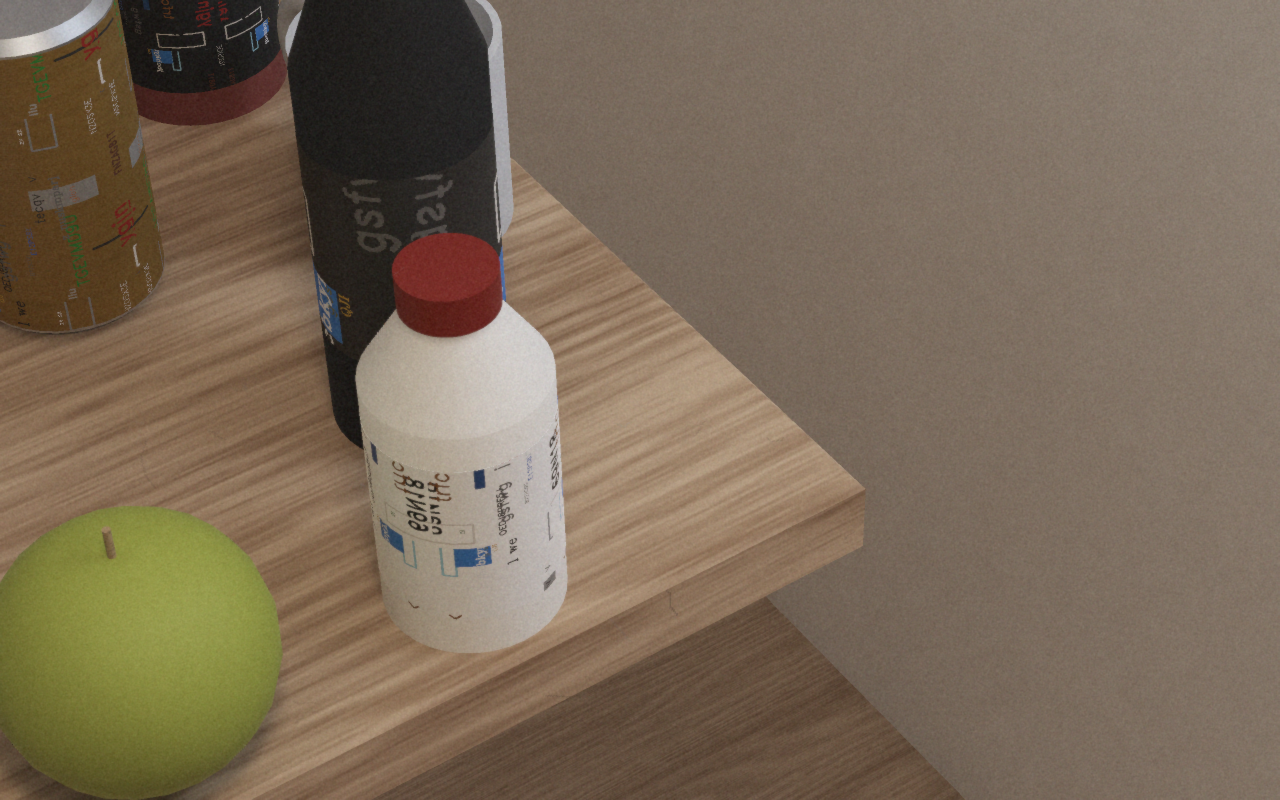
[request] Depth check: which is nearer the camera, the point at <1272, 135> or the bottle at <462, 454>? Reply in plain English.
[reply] I'd say the bottle at <462, 454>.
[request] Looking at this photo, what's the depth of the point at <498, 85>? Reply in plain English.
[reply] Roughly 910 millimeters from the viewpoint.
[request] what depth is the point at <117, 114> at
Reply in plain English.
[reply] Roughly 870 millimeters.
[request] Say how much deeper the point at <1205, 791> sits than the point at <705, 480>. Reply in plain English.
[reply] Roughly 483 millimeters.
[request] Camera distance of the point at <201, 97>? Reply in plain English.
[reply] About 993 millimeters from the camera.
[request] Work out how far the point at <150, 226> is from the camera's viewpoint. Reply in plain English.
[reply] Roughly 911 millimeters from the viewpoint.
